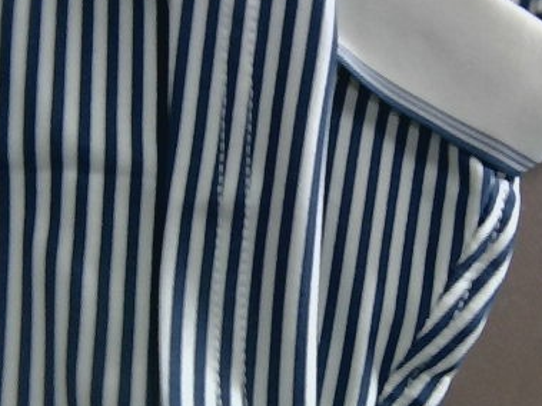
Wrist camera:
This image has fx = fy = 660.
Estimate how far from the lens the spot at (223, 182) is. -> It's 16cm away.
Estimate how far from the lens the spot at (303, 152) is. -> It's 16cm away.
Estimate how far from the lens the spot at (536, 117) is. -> It's 17cm away.
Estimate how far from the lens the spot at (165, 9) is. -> It's 17cm away.
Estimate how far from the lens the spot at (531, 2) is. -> It's 18cm away.
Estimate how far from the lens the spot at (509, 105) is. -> It's 17cm away.
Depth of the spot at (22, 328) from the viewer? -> Looks like 16cm.
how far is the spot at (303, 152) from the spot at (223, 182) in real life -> The distance is about 2cm.
